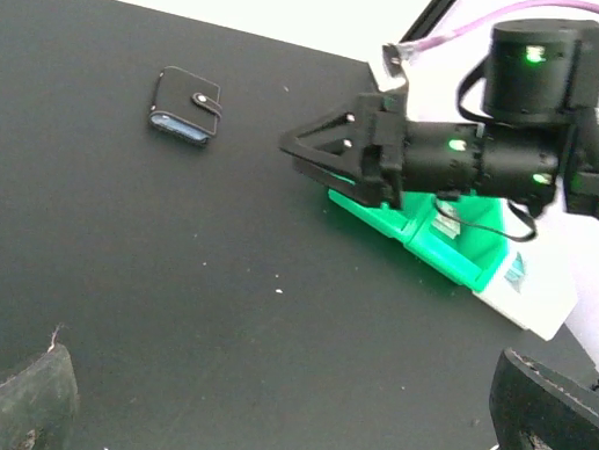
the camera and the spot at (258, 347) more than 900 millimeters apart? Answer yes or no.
No.

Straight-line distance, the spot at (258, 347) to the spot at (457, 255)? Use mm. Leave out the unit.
308

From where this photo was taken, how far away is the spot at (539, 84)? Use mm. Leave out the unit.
292

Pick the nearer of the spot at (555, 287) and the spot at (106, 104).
spot at (106, 104)

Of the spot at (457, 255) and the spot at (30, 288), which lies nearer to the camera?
spot at (30, 288)

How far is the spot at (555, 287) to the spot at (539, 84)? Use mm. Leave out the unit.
439

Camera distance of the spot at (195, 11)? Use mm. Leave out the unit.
707

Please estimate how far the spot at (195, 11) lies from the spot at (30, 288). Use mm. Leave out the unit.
542

